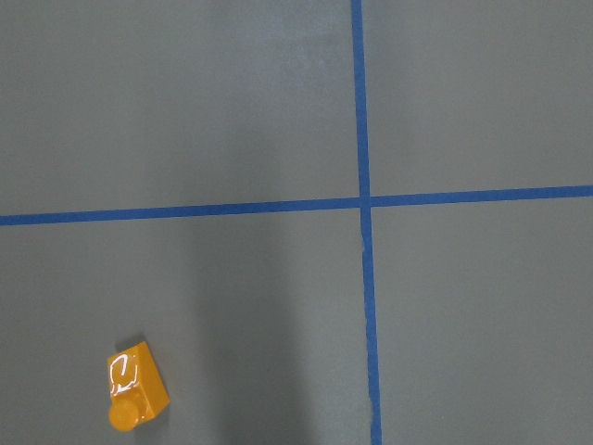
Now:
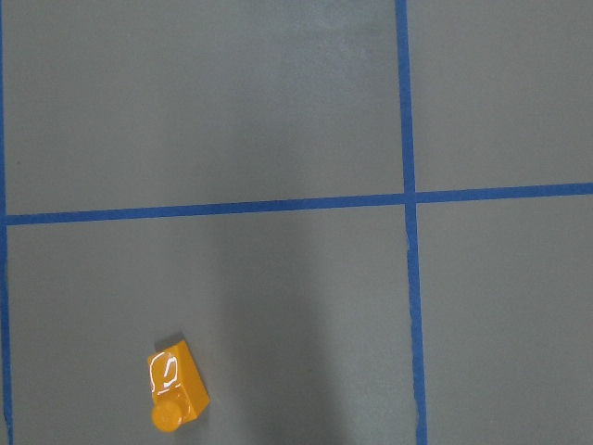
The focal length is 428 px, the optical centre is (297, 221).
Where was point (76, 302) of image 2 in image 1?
[37, 304]
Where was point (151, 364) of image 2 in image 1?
[111, 365]
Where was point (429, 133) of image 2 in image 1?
[383, 140]
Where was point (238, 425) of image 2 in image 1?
[198, 425]
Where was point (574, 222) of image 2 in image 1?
[519, 226]
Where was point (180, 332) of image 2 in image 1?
[141, 333]
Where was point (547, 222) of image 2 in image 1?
[494, 226]
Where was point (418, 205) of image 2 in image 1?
[372, 208]
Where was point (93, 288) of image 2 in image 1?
[54, 290]
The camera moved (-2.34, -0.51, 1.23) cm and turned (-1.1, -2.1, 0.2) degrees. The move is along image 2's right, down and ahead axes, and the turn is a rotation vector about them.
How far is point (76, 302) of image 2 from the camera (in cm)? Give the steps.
In image 1: (37, 304)
Lens distortion: small
Corrected for the turn = (37, 304) rotated by (1.1, 2.1, -0.2) degrees = (59, 295)
Parallax in x = 59 - 76 = -17 px
Pixels from centre = 59 - 297 = -238 px
Depth = (focal length * move right - pixels from centre * move ahead) / parallax = (428 * (-2.34) - (-238) * 1.23) / (-17) = (-1001.52 - (-292.74)) / (-17) = -708.78 / (-17) = 41.7 cm
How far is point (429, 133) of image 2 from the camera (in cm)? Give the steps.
In image 1: (383, 140)
Lens distortion: small
Corrected for the turn = (383, 140) rotated by (1.1, 2.1, -0.2) degrees = (400, 130)
Parallax in x = 400 - 429 = -29 px
Pixels from centre = 400 - 297 = 103 px
Depth = (focal length * move right - pixels from centre * move ahead) / parallax = (428 * (-2.34) - 103 * 1.23) / (-29) = (-1001.52 - 126.69) / (-29) = -1128.21 / (-29) = 38.9 cm
